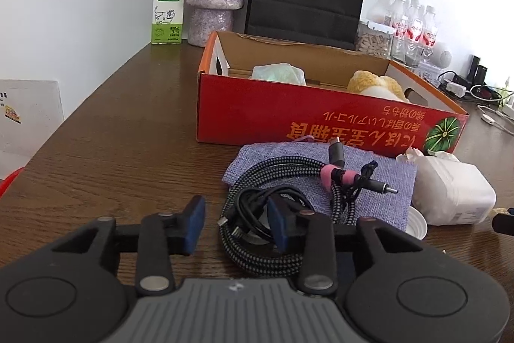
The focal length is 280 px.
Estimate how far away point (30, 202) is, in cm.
17.1
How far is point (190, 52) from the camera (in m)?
0.57
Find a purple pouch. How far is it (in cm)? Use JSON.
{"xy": [387, 207], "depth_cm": 16.2}
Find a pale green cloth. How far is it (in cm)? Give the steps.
Pixel: (279, 73)
Endpoints: (253, 69), (304, 75)
Size in pixels = sqrt((304 - 253)^2 + (75 - 69)^2) = 51 px
True size ≈ 5.1 cm
Distance = focal length * true size / size in pixels = 280 * 5.1 / 51 = 28.0 cm
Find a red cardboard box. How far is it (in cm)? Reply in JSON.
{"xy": [314, 122], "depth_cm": 25.9}
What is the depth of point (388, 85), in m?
0.36
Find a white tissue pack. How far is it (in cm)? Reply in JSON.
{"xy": [453, 185], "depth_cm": 18.1}
